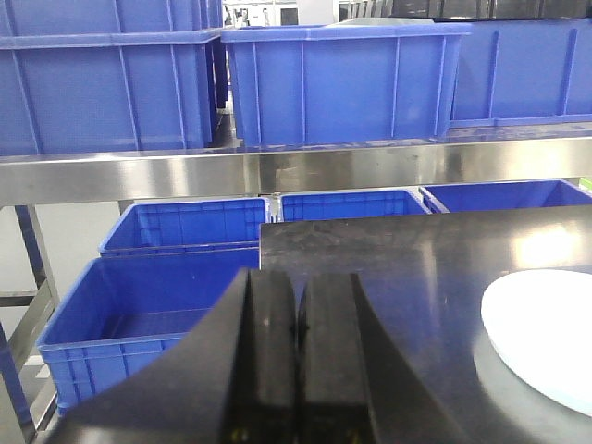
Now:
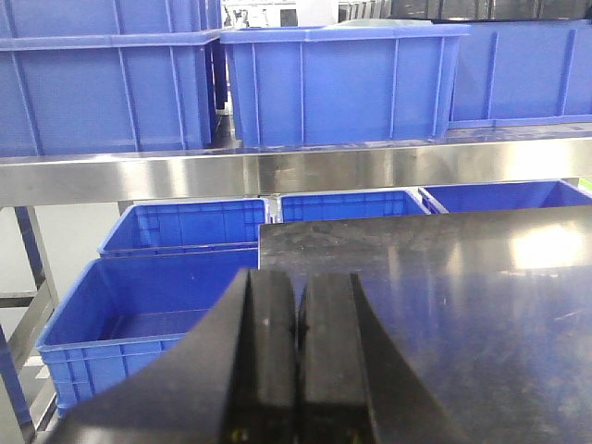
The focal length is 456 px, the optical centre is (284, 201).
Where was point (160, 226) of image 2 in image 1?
[161, 225]
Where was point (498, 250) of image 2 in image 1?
[499, 249]
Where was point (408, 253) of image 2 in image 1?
[409, 253]
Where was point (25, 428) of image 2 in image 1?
[25, 428]
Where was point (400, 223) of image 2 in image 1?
[401, 222]
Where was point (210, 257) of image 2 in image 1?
[210, 256]
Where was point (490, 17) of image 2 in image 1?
[492, 15]
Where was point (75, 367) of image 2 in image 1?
[75, 367]
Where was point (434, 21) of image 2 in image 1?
[435, 20]
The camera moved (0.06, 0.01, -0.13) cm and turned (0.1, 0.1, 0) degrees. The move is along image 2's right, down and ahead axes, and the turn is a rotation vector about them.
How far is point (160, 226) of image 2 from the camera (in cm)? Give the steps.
Same point in image 1: (161, 225)
Lens distortion: small
Corrected for the turn = (161, 225) rotated by (-0.1, -0.1, 0) degrees = (160, 226)
Parallax in x = 160 - 160 = 0 px, too small to triangulate
Depth: about 142.0 cm
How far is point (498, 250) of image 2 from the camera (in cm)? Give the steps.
Same point in image 1: (499, 249)
Lens distortion: small
Corrected for the turn = (499, 249) rotated by (-0.1, -0.1, 0) degrees = (498, 250)
Parallax in x = 498 - 498 = 0 px, too small to triangulate
Depth: about 55.4 cm
